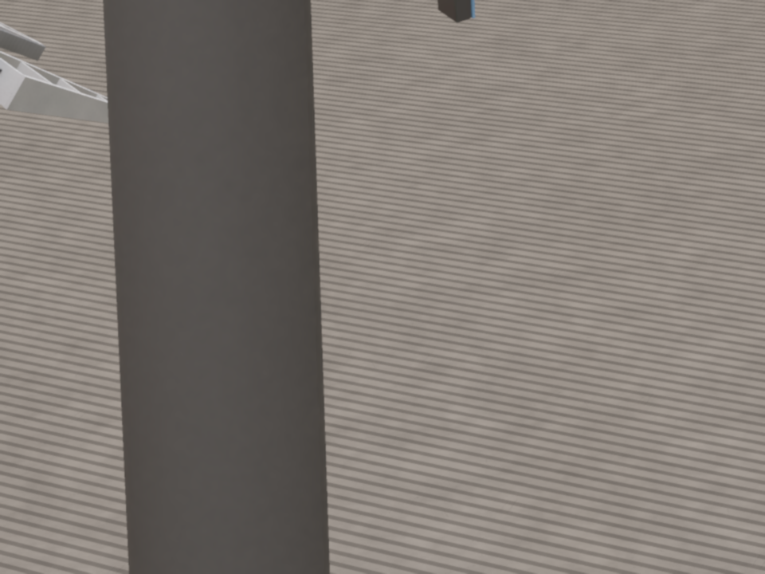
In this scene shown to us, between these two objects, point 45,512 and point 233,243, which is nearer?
point 233,243

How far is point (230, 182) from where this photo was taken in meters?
0.740

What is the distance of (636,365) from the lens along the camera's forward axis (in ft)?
11.162

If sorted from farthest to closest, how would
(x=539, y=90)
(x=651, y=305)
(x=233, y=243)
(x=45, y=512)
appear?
(x=539, y=90) > (x=651, y=305) > (x=45, y=512) > (x=233, y=243)

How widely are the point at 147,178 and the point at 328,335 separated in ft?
9.332

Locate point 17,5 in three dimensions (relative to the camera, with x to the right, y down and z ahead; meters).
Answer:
(-0.725, -0.557, 5.327)

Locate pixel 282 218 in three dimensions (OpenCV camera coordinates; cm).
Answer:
(-2.8, -1.9, 74.9)

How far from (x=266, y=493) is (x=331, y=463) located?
2460 millimetres

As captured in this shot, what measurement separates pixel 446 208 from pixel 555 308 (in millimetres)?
452

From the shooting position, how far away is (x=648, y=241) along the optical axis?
3.806 metres

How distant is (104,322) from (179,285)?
297.6cm

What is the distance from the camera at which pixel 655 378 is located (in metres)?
3.360

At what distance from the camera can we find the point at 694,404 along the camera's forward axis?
10.748 ft

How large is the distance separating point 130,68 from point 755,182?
330.7 cm

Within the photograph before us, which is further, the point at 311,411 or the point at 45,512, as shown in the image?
the point at 45,512

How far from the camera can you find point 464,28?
4.894 meters

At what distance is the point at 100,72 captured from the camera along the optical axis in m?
4.842

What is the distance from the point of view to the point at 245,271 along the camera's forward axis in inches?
29.32

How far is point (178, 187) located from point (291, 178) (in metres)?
0.032

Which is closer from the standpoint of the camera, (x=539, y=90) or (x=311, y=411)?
(x=311, y=411)

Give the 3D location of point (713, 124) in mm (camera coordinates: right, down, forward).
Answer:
(525, -257, 4258)

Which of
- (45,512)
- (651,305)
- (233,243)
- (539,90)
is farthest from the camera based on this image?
(539,90)

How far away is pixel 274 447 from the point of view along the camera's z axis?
0.756 m
